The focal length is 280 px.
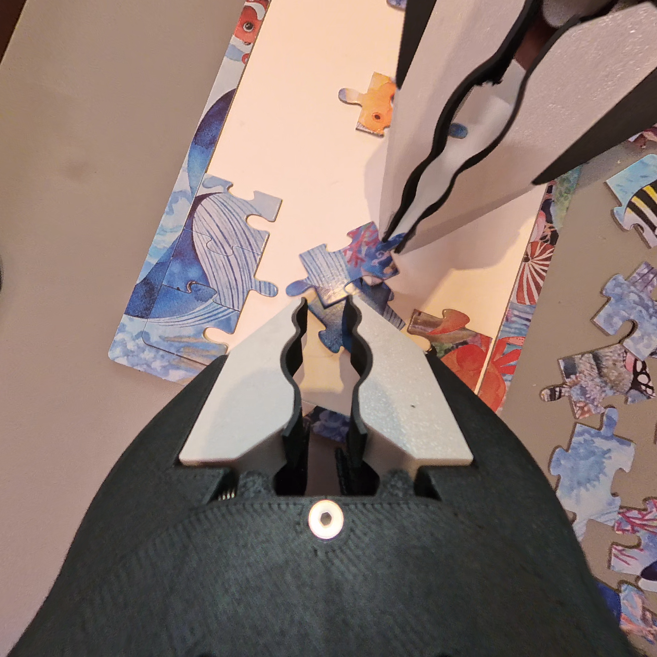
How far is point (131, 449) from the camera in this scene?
0.064 m

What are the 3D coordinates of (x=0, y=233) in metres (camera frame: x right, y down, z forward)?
(-0.186, -0.054, 0.156)

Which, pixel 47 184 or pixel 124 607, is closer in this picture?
pixel 124 607

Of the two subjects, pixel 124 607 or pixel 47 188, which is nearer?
pixel 124 607

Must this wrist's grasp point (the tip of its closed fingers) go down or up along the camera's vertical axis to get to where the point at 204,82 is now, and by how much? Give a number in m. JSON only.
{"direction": "up", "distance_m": 0.128}

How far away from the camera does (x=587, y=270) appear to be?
159 millimetres

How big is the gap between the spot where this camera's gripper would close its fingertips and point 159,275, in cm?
9.7

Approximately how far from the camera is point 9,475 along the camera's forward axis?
150 mm

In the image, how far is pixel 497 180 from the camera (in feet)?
0.336

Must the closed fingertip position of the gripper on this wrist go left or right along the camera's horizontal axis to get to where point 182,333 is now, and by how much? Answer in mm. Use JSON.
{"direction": "left", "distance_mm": 82}

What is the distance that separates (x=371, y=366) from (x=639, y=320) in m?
0.175

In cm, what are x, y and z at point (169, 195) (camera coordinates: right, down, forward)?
(-9.1, -7.6, 15.8)

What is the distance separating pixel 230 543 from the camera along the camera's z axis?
4.6 cm

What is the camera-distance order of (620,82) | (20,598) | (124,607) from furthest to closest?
(20,598), (620,82), (124,607)

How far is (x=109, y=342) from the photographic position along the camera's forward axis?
15.4cm

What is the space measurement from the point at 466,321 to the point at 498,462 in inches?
4.25

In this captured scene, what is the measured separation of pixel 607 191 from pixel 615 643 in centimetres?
21.1

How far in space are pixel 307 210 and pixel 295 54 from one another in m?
0.093

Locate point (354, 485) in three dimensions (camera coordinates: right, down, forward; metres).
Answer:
(0.014, 0.086, 0.151)

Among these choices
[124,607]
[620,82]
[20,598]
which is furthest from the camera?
[20,598]

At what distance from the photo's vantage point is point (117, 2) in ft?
0.531

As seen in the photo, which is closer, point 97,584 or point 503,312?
point 97,584

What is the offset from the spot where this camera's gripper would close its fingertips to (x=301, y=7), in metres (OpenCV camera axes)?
(-0.016, -0.174, 0.011)

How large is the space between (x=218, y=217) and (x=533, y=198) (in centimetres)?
18.1

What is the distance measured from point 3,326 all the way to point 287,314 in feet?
0.552

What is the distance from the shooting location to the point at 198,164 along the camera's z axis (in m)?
0.159

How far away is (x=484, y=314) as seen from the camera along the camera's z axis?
6.16 inches
